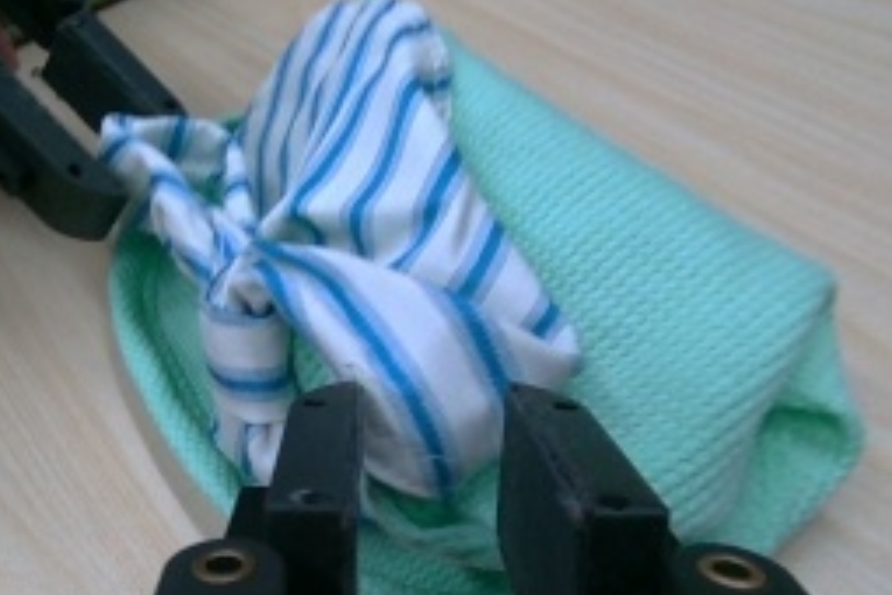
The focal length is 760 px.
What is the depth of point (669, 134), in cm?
21.1
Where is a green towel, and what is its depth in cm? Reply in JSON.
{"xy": [708, 383], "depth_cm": 12.4}
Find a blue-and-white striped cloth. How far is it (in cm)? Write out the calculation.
Pixel: (313, 208)
Edges: (203, 340), (484, 204)
Size in the image = √((484 - 203)² + (340 - 204)²) = 312 px
True size ≈ 5.6 cm
Depth = focal length · true size / size in the image = 760 · 5.6 / 312 = 13.6 cm
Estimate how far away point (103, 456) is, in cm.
17.5
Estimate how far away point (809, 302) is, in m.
0.13
